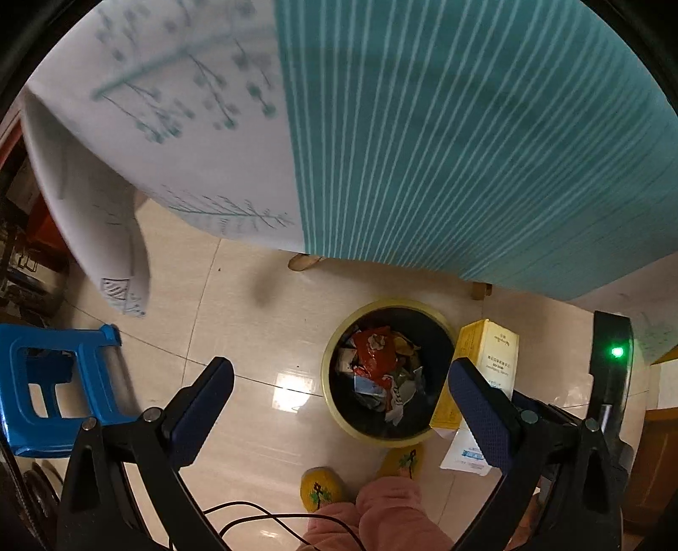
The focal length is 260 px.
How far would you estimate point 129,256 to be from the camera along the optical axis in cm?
18.2

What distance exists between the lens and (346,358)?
0.484 metres

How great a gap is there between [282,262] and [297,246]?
50.8 cm

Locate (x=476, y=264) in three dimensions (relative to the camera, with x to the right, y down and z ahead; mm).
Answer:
(93, -15, 158)

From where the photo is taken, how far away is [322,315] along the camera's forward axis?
2.116 ft

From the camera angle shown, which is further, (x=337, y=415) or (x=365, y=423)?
(x=365, y=423)

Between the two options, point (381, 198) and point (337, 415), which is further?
point (337, 415)

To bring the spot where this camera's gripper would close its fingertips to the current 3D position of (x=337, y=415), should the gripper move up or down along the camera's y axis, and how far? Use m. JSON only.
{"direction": "down", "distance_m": 0.154}

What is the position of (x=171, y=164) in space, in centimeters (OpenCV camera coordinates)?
(-8.9, -6.6, 10.8)

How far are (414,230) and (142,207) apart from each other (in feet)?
3.326

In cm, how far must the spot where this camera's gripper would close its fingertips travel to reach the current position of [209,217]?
12.9

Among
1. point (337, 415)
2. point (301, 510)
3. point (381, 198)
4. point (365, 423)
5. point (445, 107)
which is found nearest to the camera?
point (445, 107)

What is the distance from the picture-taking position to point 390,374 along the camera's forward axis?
49.4cm

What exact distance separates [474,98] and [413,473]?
2.245 ft

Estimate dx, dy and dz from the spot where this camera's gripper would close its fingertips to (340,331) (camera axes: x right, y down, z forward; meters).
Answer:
(0.004, 0.033, 0.263)

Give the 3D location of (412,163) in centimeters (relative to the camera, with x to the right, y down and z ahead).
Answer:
(2.8, -4.7, 8.9)

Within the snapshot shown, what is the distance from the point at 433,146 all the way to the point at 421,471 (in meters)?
0.722

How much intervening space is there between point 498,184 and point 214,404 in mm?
143

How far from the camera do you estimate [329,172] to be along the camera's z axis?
105mm

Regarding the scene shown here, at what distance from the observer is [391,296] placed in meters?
0.662

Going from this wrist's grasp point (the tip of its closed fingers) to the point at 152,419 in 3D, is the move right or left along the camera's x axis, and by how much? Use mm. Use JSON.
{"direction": "left", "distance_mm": 59}

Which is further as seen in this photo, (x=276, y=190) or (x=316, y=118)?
(x=276, y=190)

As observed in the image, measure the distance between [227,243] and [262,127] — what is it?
0.682 meters

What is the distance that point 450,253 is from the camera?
15.2 cm

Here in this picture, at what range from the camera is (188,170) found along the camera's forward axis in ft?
0.373

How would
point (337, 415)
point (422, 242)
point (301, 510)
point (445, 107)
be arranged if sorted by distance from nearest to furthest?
point (445, 107) < point (422, 242) < point (337, 415) < point (301, 510)

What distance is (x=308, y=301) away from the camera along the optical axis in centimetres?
65.4
